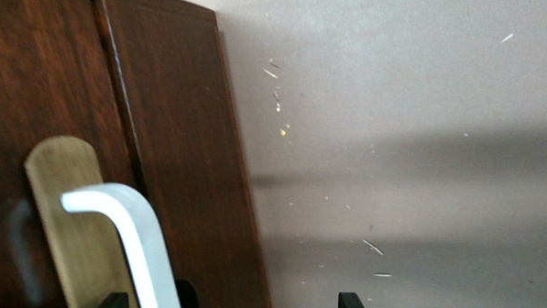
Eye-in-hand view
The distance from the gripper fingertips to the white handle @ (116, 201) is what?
76 mm

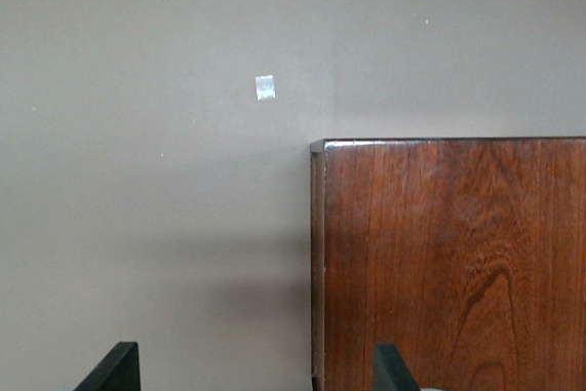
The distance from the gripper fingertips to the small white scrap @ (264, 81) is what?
432 mm

